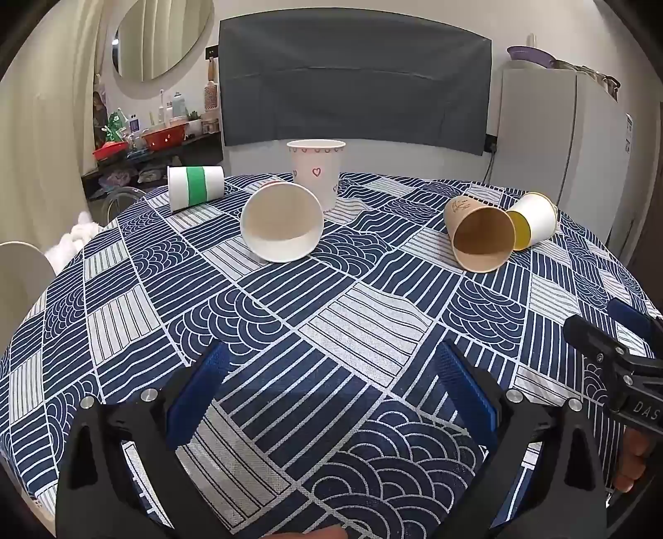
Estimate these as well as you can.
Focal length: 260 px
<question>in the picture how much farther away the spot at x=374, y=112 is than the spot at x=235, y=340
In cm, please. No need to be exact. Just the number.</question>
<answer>69</answer>
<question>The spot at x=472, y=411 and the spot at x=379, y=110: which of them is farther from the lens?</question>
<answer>spot at x=379, y=110</answer>
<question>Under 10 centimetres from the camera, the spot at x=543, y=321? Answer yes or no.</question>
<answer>no</answer>
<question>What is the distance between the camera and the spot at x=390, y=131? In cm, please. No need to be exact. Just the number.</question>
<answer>90</answer>
